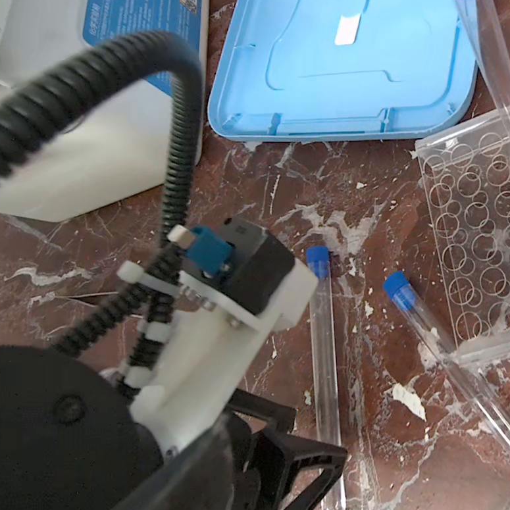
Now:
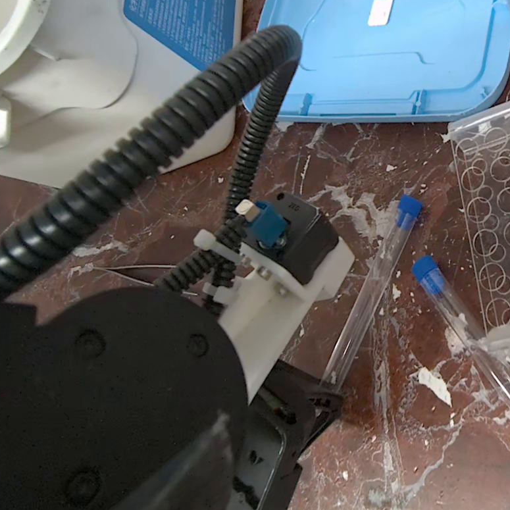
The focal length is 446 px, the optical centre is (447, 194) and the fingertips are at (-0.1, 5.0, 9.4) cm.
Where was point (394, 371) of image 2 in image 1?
[368, 388]
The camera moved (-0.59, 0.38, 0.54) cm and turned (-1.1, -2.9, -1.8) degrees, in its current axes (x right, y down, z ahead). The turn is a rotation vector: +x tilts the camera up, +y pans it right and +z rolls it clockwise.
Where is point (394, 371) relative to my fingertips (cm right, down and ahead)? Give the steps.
In image 1: (368, 388)
Lens distortion: small
Without the rotation = (368, 388) rotated by (1.1, 2.9, 1.8) degrees = (386, 374)
Shift in x = 386 - 394 = -8 px, too small to triangulate
Estimated depth ~ 28.7 cm
Right of the camera ~ -3.4 cm
Down from the camera ~ 10.7 cm
From the fingertips = (right, down, depth) - fingertips = (-3.4, 10.7, 28.7) - (-0.1, 5.0, 9.4) = (-3.3, 5.7, 19.3) cm
Between the fingers? no
